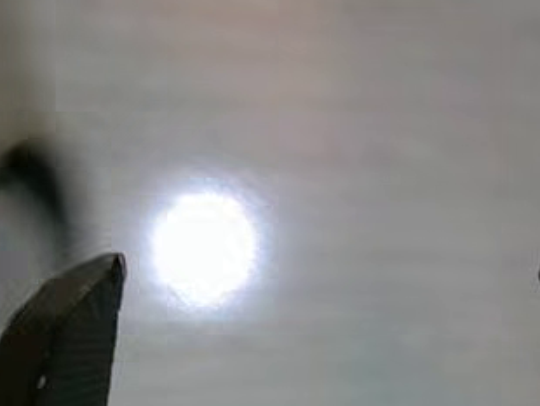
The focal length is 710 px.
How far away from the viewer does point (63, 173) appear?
0.564m

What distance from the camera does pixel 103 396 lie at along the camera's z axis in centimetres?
10.0

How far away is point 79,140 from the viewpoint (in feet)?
1.854

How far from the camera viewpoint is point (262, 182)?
0.601 m
